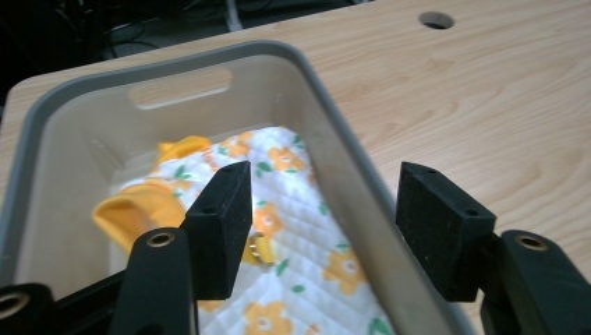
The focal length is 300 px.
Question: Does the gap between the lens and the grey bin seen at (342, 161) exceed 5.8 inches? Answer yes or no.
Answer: Yes

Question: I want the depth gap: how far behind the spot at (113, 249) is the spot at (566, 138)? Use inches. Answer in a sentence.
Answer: The depth offset of the spot at (566, 138) relative to the spot at (113, 249) is 2.5 inches.

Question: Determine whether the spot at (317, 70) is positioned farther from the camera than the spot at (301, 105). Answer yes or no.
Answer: Yes

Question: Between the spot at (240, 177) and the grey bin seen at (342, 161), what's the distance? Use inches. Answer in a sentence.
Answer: Taking depth into account, the spot at (240, 177) and the grey bin seen at (342, 161) are 4.6 inches apart.

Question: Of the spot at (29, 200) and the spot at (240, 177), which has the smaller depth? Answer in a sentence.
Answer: Between the spot at (29, 200) and the spot at (240, 177), the one more in the foreground is the spot at (240, 177).

